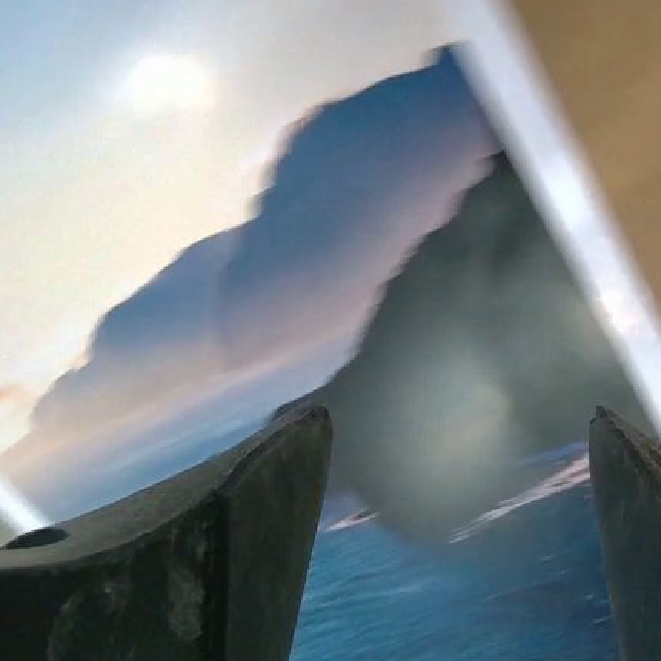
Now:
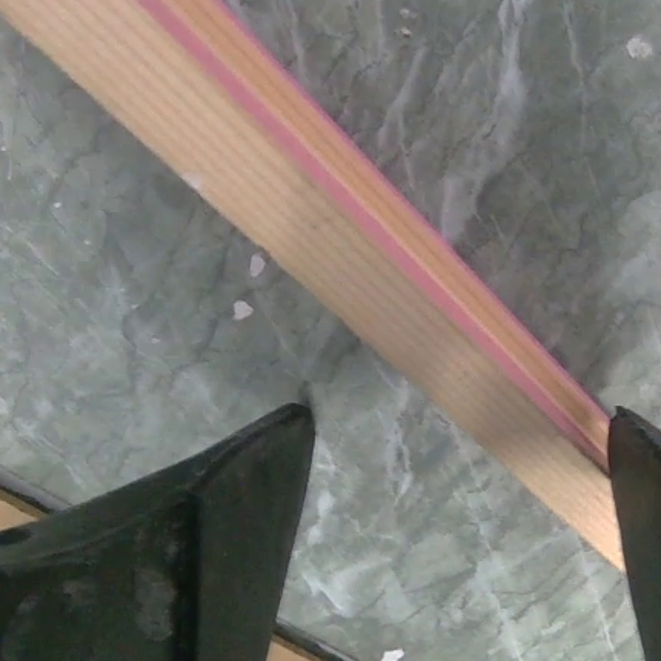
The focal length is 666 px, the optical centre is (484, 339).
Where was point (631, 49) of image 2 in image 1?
out of view
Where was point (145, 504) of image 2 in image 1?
on the gripper
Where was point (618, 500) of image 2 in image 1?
on the gripper
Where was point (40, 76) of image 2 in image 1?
out of view
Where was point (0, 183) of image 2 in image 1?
out of view
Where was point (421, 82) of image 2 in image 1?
out of view
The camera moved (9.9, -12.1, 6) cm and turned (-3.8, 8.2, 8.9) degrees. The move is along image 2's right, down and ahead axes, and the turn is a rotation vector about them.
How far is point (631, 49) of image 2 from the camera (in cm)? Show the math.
Same point in image 1: out of view, so can't triangulate
Depth by eye ≈ 12.2 cm
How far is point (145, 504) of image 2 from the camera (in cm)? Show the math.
Same point in image 1: it moves with the camera, so can't triangulate
Depth by eye ≈ 8.8 cm
